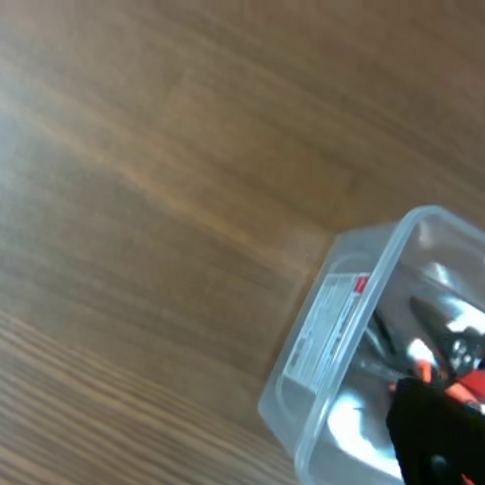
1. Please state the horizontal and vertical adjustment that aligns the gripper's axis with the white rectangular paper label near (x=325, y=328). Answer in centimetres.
The gripper should go 9.1 cm right and 10.2 cm down.
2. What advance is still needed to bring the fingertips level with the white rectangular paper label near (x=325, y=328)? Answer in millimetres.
Around 161 mm to go.
